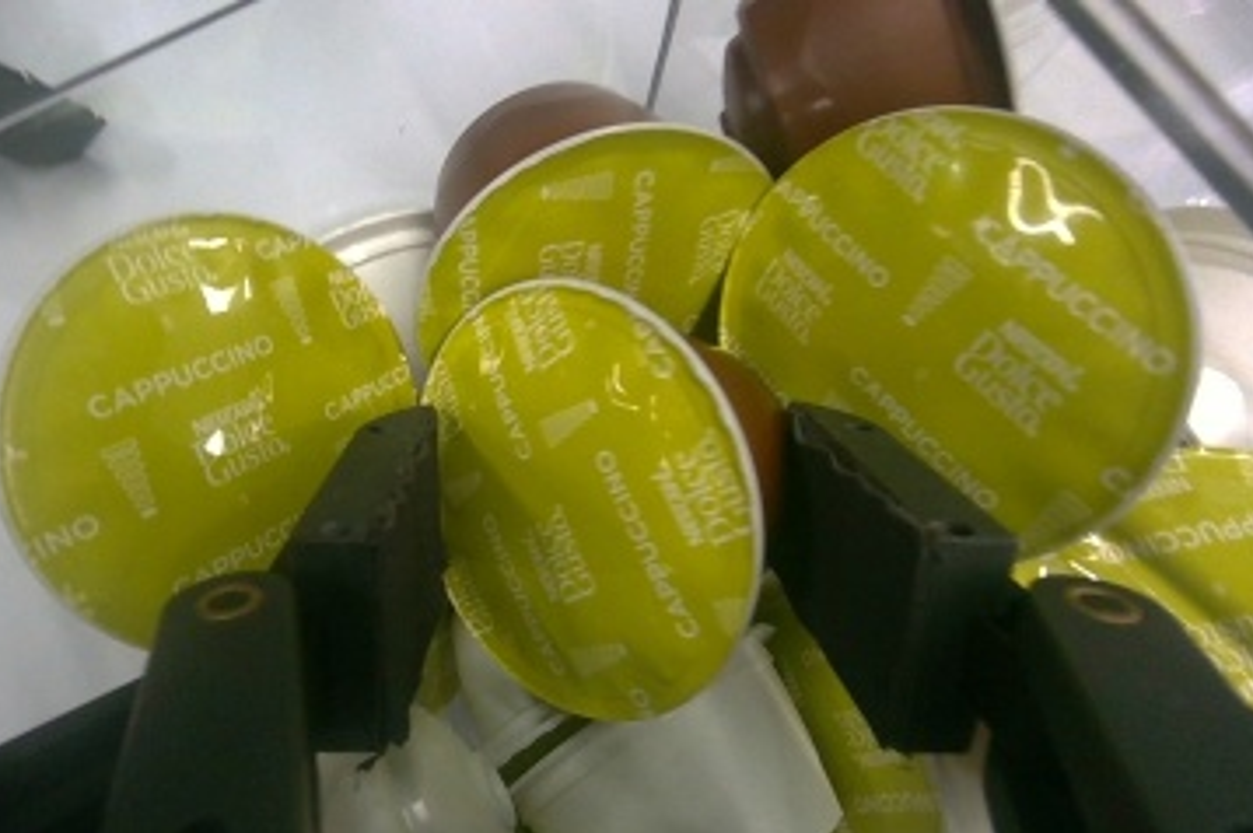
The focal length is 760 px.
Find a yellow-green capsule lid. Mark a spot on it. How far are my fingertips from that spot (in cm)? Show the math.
Where the fingertips would meet: pixel (605, 463), depth ≈ 11.2 cm
Yellow-green capsule lid: pixel (204, 369), depth ≈ 8.6 cm
Ahead = object depth - fingertip depth = 8.6 - 11.2 = -2.6 cm
Right of the fingertips ≈ -4.7 cm
Down from the fingertips ≈ -1.2 cm
Straight-line distance = sqrt(ahead^2 + right^2 + down^2) = sqrt((-2.6)^2 + (-4.7)^2 + (-1.2)^2) = 5.5 cm
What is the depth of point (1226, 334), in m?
0.10
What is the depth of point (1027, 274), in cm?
7.8
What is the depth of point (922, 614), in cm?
6.3
